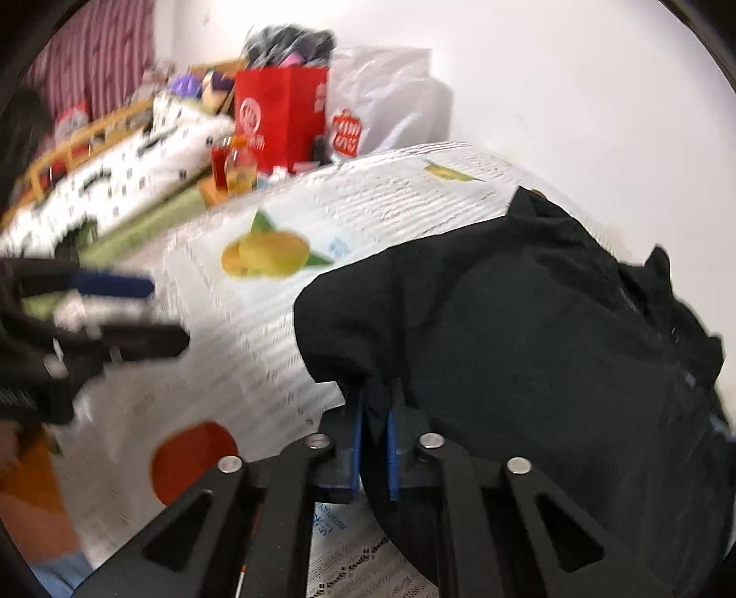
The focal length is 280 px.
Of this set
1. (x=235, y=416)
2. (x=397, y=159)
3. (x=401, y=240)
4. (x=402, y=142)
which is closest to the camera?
(x=235, y=416)

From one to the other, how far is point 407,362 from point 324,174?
24.8cm

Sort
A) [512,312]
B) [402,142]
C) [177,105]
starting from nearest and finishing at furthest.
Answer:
[512,312] → [402,142] → [177,105]

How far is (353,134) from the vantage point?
0.473 meters

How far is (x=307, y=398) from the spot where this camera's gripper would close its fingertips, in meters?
0.038

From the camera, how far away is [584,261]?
0.213m

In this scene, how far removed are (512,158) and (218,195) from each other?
0.635 m

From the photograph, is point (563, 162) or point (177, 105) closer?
point (563, 162)

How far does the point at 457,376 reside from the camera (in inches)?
5.91

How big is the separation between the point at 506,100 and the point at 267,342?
51.2 centimetres

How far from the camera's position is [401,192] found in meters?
0.291

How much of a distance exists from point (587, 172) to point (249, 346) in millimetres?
551

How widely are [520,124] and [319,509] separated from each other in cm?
56.6

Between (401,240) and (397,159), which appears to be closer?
(401,240)

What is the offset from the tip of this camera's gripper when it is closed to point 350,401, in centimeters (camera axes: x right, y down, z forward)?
(-0.8, -0.3, -2.7)

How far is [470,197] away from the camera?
12.43 inches

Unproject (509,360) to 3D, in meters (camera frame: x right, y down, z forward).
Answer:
(0.088, 0.030, 0.157)

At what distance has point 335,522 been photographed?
0.345 feet

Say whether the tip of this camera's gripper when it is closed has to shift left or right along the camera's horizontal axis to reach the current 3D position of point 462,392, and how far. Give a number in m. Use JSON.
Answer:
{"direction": "right", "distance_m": 0.051}

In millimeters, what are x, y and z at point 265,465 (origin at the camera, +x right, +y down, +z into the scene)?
(-30, 46, 70)

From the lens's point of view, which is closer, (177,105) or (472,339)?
(472,339)

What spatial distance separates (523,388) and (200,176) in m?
0.935

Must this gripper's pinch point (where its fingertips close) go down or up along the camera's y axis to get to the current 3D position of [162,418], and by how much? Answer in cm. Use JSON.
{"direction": "down", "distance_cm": 2.4}

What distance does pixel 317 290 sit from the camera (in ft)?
0.462

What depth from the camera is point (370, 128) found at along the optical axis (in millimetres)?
444

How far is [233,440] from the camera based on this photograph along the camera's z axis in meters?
0.123

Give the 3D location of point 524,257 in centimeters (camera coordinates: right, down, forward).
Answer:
(13.6, -4.7, 21.4)
